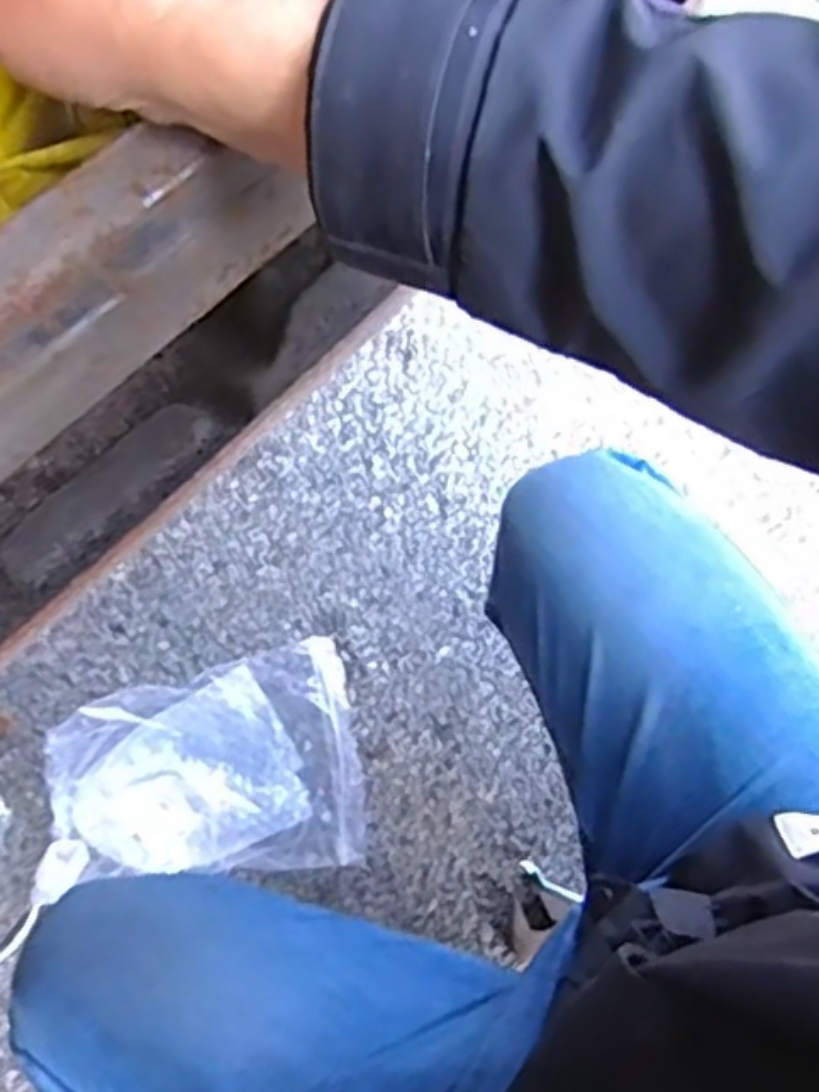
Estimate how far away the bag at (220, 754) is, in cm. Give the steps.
Edges: (46, 787), (357, 748)
Actual size: about 26.8 cm
Apparent size = sqrt((357 - 46)^2 + (787 - 748)^2) = 313 px
Focal length: about 990 px
Distance from the camera = focal length * actual size / apparent size = 990 * 26.8 / 313 = 84.8 cm
